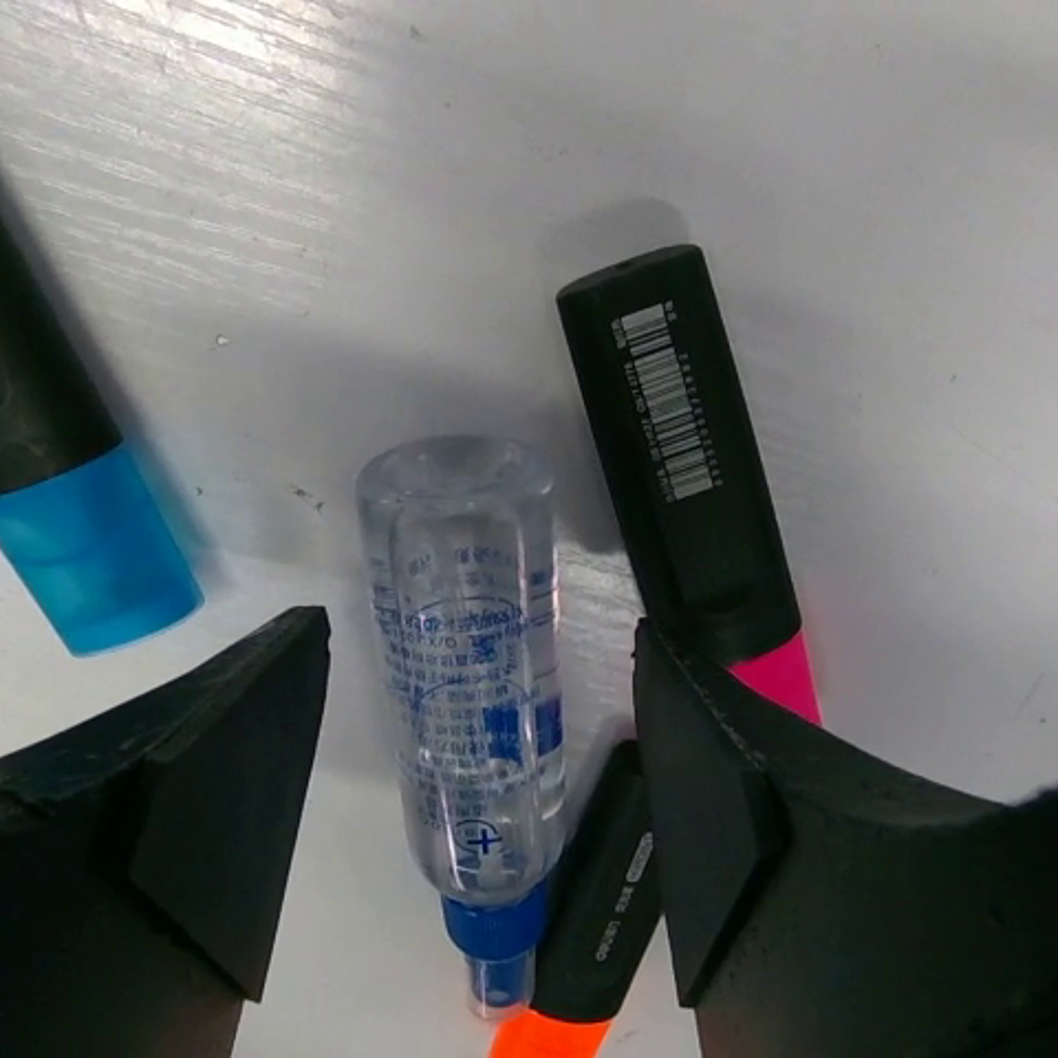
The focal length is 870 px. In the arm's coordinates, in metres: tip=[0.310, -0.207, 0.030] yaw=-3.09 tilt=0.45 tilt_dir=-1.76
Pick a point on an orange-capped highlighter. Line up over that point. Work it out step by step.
Orange-capped highlighter: at (605, 913)
Spot straight below the gripper: (474, 633)
Gap right in the picture ≈ 0.029 m
Gap up in the picture ≈ -0.077 m
Picture right, in the arm's axes = (cos(yaw), sin(yaw)) = (cos(-3.09), sin(-3.09)) = (-0.999, -0.052)
Picture up, in the arm's axes = (-sin(yaw), cos(yaw)) = (0.052, -0.999)
Move = gap right * picture right + gap up * picture up = 0.029 * (-0.999, -0.052) + (-0.077) * (0.052, -0.999) = (-0.033, 0.075) m
Goal = tip + move = (0.310, -0.207) + (-0.033, 0.075) = (0.277, -0.132) m
Length of the move = sqrt((-0.033)^2 + 0.075^2) = 0.082 m
Lined up already (within 0.02 m)? 0.082 >= 0.02, so no
